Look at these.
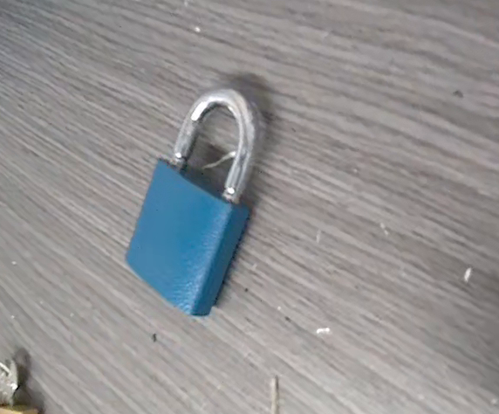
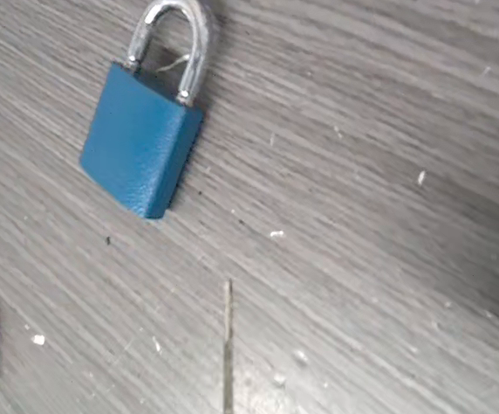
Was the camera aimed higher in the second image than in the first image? no
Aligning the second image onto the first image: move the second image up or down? down
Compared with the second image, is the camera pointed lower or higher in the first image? higher
